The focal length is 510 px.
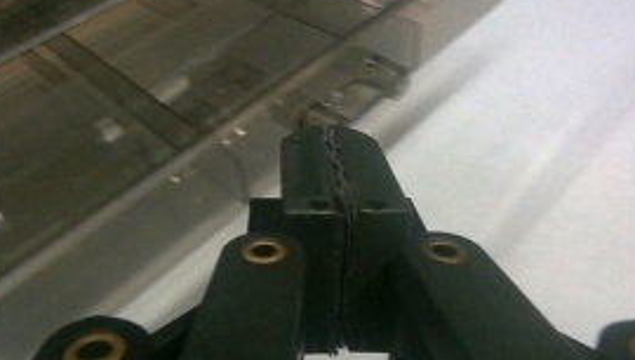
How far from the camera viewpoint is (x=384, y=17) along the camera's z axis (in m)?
0.136

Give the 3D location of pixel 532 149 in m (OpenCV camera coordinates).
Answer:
(0.095, -0.014, 0.233)

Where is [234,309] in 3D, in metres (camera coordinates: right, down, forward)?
(-0.010, 0.015, 0.061)

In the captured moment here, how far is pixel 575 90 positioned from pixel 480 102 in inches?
1.79

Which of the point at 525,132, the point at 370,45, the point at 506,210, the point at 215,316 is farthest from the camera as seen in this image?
the point at 525,132

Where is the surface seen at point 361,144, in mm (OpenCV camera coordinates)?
(8, -7, 101)

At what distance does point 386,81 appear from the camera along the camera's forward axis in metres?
0.146

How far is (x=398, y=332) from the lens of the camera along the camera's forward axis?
0.254 feet

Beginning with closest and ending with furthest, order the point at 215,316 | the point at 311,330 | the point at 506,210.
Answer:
the point at 215,316
the point at 311,330
the point at 506,210

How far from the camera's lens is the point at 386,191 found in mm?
83

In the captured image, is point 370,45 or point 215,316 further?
point 370,45

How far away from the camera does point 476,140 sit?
0.788 ft

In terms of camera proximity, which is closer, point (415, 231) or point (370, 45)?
point (415, 231)

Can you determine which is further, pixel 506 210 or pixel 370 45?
pixel 506 210

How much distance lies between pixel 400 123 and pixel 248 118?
0.145m

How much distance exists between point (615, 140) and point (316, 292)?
0.204 metres

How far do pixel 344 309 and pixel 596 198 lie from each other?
0.557 feet

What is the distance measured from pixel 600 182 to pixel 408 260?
0.178 metres

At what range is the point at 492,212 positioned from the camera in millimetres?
212

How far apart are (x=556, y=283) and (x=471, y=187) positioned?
0.051 meters

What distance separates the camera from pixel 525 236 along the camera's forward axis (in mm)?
203

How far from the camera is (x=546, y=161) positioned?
8.97 inches

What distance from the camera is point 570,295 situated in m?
0.186
